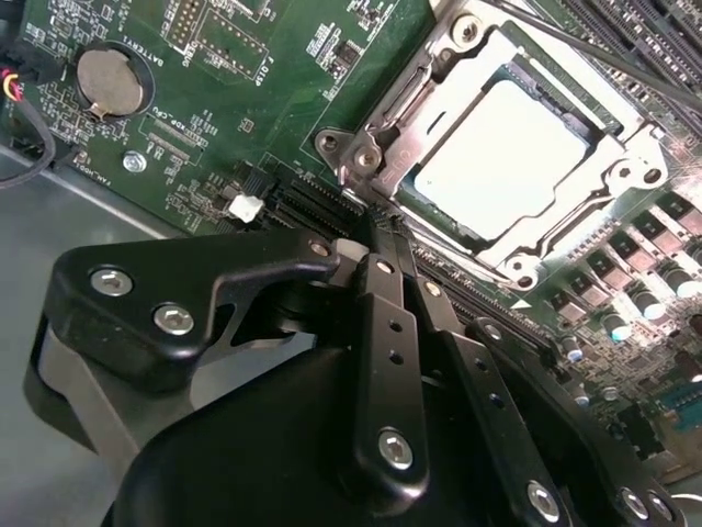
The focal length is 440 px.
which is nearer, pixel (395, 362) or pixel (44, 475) pixel (395, 362)
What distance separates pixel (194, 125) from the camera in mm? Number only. 145
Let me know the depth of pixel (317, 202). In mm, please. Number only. 153
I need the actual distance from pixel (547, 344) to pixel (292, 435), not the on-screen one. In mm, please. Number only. 151
